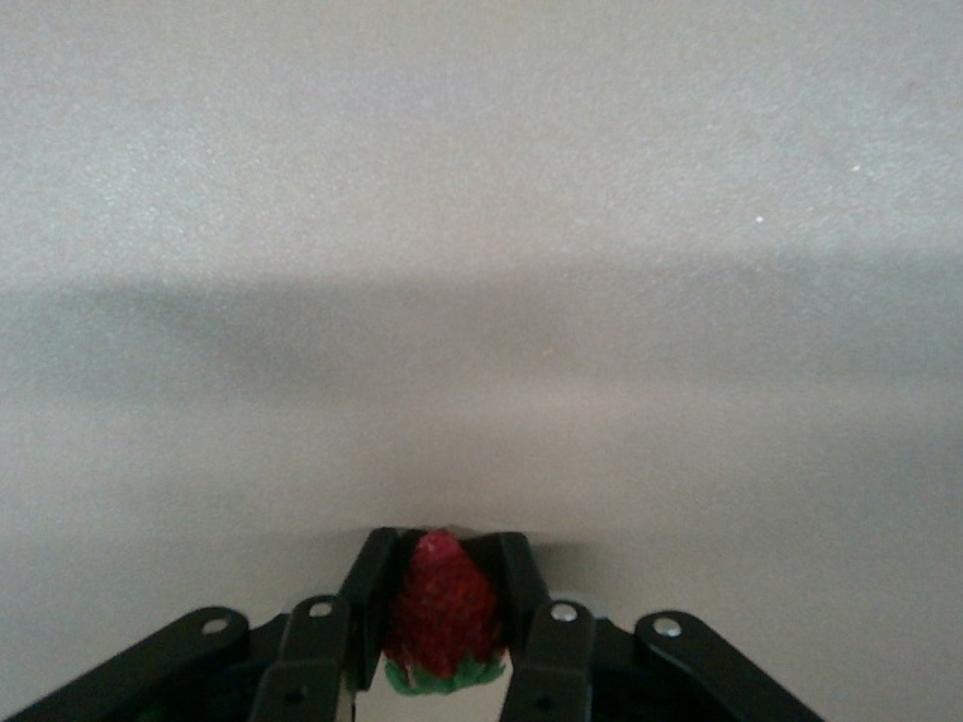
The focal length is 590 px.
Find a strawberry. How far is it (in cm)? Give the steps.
Position in the image: (443, 640)
Opposite edges: (438, 530), (445, 692)
Size in pixels = sqrt((445 - 438)^2 + (692 - 530)^2) = 162 px
Actual size: about 3.7 cm
Distance = focal length * actual size / size in pixels = 590 * 3.7 / 162 = 13.5 cm
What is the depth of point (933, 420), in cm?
13.9
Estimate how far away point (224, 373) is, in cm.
14.7
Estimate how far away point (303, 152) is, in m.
0.135
